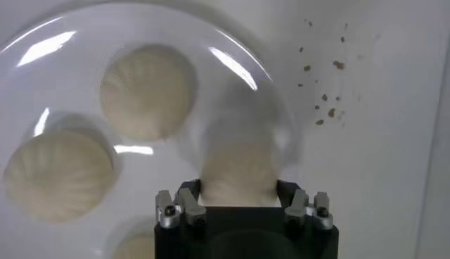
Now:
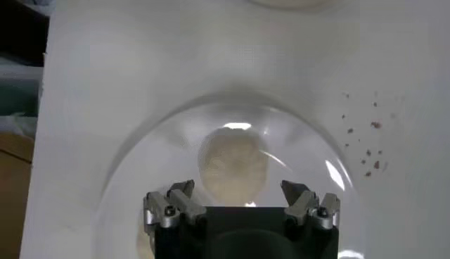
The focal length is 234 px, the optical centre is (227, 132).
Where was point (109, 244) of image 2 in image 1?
out of view
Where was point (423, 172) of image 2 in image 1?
[382, 126]
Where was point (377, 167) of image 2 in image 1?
[331, 116]
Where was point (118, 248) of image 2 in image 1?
out of view
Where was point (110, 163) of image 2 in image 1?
out of view
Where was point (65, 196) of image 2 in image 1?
out of view
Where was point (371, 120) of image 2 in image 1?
[334, 59]
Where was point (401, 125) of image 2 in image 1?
[368, 69]
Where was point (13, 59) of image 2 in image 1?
out of view
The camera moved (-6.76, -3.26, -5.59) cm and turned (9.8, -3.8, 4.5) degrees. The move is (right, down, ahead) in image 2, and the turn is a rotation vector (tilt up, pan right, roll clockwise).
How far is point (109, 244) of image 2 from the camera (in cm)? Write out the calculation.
Match in image 1: out of view, so can't triangulate
Depth ≈ 26.4 cm
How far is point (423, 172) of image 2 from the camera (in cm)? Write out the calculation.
Match in image 1: (382, 126)
Lens distortion: small
Corrected for the turn = (382, 126) rotated by (-9.8, 3.8, -4.5) degrees = (407, 153)
Disparity in y = 153 - 172 = -19 px
Pixels from centre = 153 - 132 = 21 px
Depth = (focal length * move down - pixels from centre * move ahead) / disparity = (234 * (-3.26) - 21 * (-5.59)) / (-19) = (-762.84 - (-117.39)) / (-19) = -645.45 / (-19) = 34.0 cm
